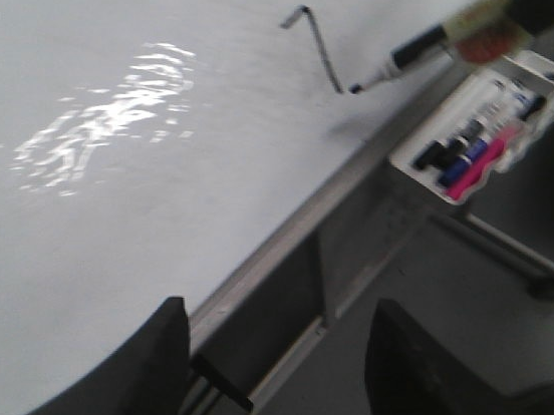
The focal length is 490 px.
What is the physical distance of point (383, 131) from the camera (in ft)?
1.13

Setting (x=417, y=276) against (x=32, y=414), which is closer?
(x=32, y=414)

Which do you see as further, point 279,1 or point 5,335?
point 279,1

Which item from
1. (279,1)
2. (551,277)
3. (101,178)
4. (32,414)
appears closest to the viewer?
(32,414)

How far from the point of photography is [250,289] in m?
0.30

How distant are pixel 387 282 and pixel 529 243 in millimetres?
337

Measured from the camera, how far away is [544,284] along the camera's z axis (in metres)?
1.10

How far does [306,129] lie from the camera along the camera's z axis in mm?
314

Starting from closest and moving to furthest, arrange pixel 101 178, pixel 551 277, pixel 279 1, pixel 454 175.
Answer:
pixel 101 178 → pixel 279 1 → pixel 454 175 → pixel 551 277

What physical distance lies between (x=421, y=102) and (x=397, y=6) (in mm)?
68

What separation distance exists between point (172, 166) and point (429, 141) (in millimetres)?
326

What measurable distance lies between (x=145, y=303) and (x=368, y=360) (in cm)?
18.7

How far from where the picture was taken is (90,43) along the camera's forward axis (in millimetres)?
245

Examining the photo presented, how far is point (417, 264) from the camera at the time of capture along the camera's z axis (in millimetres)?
1173

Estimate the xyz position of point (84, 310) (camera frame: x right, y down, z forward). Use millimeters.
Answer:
(-99, 53, 258)

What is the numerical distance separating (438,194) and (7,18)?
1.255 ft

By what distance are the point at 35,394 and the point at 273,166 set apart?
17.5cm

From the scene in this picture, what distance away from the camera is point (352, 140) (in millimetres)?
333

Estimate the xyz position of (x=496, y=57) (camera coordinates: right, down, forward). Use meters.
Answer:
(0.105, -0.072, 0.236)

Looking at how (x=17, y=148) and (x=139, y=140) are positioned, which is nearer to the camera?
(x=17, y=148)

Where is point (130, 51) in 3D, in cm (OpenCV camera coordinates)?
(-7.6, -8.1, 25.5)

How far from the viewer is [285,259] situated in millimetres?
315

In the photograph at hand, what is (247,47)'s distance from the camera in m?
0.29
